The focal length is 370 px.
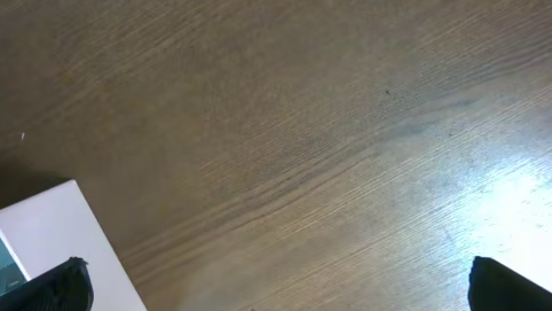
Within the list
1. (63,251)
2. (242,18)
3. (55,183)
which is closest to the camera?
(63,251)

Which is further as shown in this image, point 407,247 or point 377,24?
point 407,247

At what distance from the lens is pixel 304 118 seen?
33.1 cm

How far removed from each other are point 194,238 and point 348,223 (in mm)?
144

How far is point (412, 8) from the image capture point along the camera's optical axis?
12.46 inches

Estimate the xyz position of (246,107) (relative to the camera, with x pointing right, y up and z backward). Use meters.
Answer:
(-0.026, 0.043, -0.330)

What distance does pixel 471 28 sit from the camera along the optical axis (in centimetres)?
31.9

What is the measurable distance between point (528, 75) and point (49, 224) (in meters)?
0.417

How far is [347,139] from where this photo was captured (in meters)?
0.334

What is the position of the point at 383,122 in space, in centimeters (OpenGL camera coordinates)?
(9.5, 3.0, -33.2)

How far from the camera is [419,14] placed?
1.040 ft

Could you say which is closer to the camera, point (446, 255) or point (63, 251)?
point (63, 251)

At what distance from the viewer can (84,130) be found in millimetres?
333

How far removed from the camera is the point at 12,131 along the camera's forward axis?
0.333 m

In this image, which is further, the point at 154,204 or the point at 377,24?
the point at 154,204

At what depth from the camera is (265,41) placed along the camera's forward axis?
1.052 feet

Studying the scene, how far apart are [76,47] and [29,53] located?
43mm

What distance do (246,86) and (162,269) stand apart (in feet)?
0.621

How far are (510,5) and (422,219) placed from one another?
202 millimetres

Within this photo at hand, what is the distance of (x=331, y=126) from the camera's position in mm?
332

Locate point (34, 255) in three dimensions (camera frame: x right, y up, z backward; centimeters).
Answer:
(-16.8, -6.9, -25.6)

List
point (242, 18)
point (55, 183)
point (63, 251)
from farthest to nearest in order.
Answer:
point (55, 183) → point (242, 18) → point (63, 251)

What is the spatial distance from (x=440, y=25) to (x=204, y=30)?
0.205 metres
